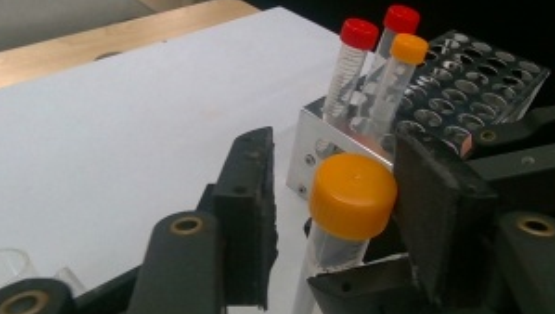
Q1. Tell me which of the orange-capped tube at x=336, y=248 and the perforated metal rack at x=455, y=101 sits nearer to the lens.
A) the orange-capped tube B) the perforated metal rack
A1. A) the orange-capped tube

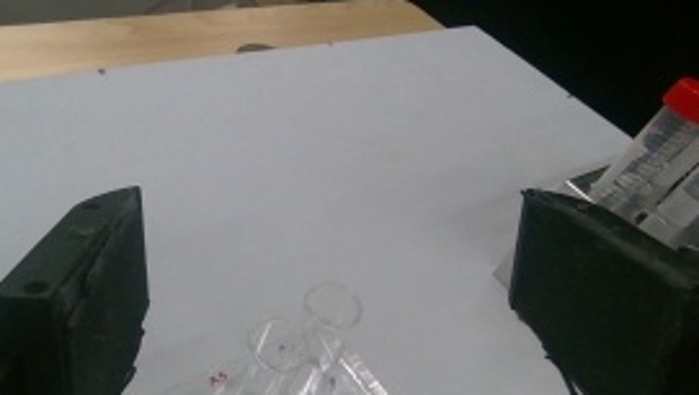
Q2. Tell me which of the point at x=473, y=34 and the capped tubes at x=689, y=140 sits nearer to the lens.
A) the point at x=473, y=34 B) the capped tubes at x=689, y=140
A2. B) the capped tubes at x=689, y=140

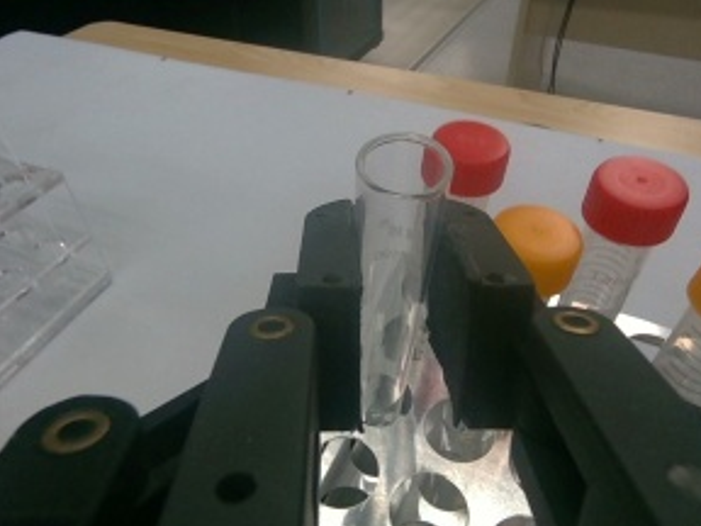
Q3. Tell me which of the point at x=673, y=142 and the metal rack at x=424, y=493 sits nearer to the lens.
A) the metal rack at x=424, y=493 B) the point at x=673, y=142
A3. A) the metal rack at x=424, y=493

